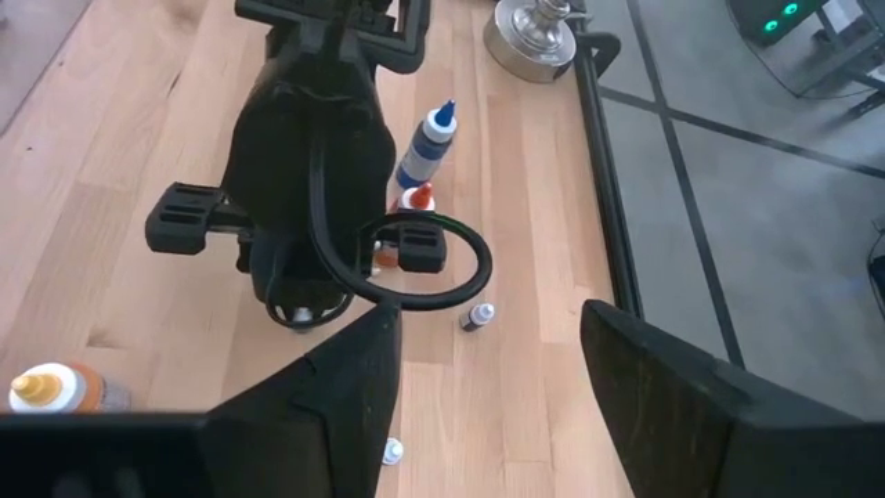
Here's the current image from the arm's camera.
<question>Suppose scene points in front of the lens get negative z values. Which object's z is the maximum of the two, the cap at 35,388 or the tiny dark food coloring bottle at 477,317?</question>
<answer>the cap</answer>
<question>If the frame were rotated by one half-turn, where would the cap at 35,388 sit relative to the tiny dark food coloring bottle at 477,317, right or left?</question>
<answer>right</answer>
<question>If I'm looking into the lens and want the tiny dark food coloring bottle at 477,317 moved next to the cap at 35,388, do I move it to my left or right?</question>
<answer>right</answer>
